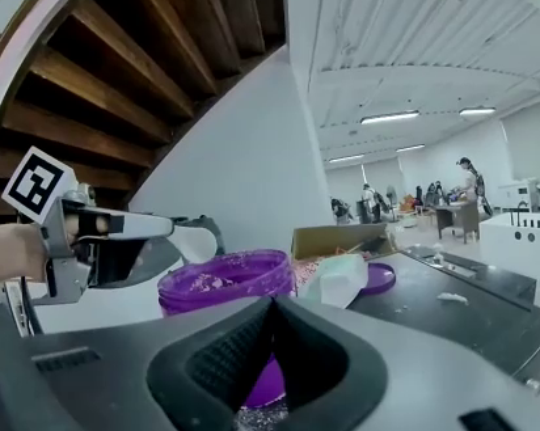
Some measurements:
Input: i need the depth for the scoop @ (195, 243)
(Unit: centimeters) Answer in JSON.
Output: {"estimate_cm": 25.6}
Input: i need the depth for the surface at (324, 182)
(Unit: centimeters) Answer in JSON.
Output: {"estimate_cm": 170.4}
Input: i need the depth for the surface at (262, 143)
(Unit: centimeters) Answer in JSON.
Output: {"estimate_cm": 152.8}
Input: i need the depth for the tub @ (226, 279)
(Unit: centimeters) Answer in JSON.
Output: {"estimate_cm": 30.3}
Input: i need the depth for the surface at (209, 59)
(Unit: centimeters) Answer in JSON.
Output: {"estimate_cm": 119.3}
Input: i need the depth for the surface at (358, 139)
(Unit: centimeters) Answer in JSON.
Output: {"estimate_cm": 355.9}
